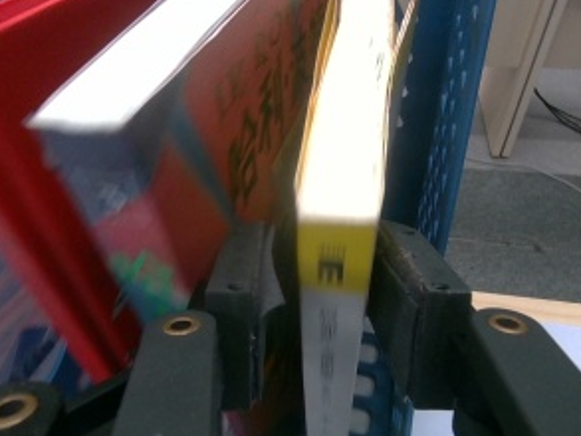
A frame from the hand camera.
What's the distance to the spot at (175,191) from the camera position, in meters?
0.083 meters

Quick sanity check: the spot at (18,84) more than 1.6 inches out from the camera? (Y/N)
Y

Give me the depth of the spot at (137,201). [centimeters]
7.5 centimeters

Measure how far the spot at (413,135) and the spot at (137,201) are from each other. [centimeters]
20.5 centimeters

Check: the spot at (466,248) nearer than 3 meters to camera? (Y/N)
Y

